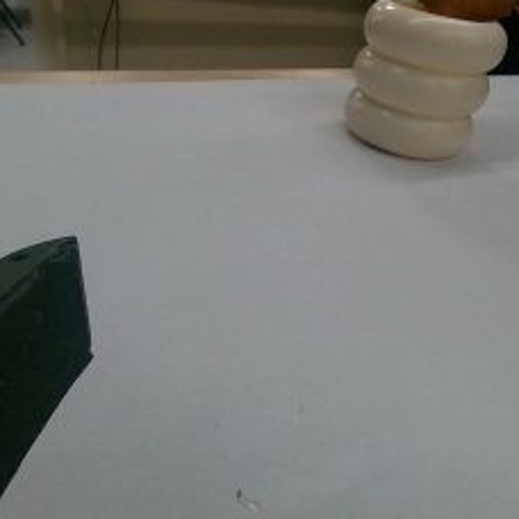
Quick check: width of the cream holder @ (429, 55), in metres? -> 0.100 metres.
